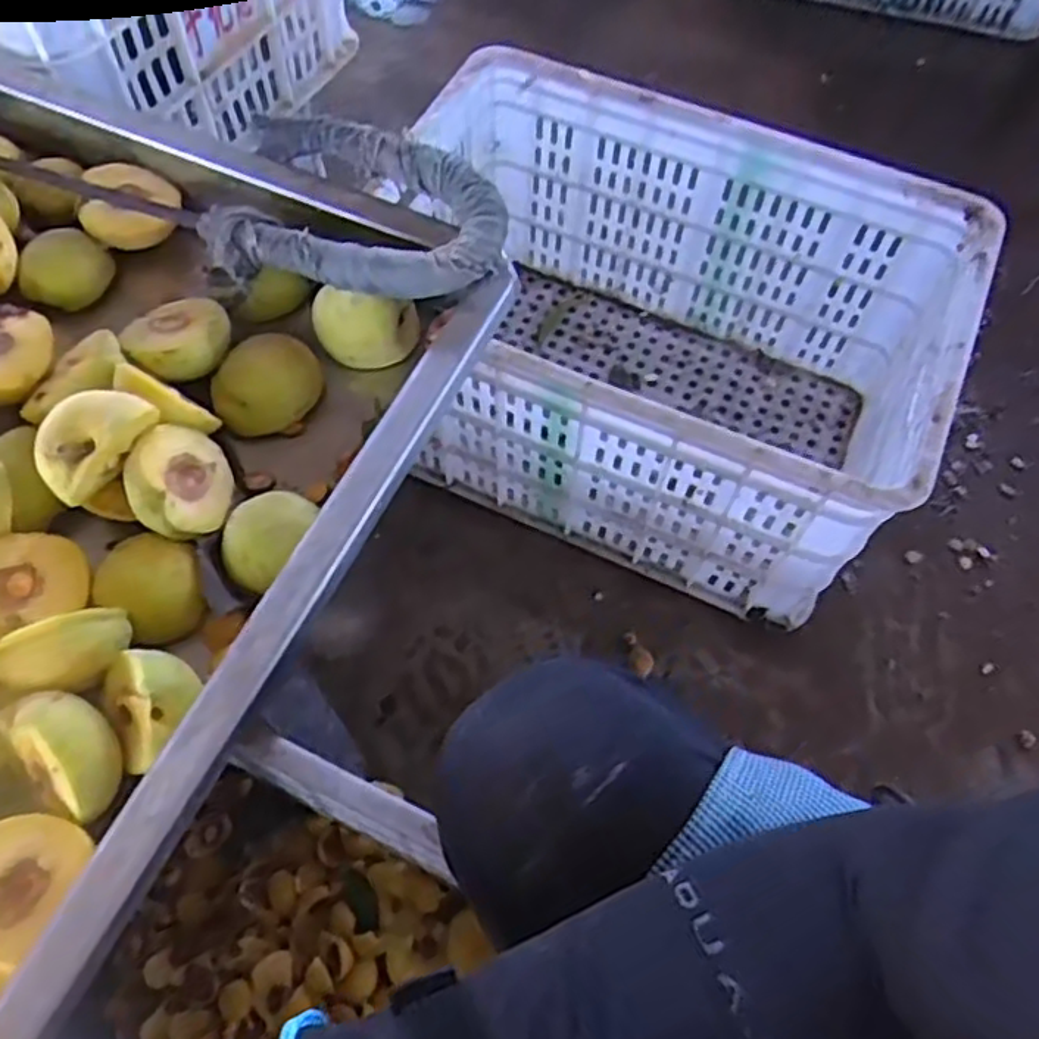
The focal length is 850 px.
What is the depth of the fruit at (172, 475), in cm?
43.4
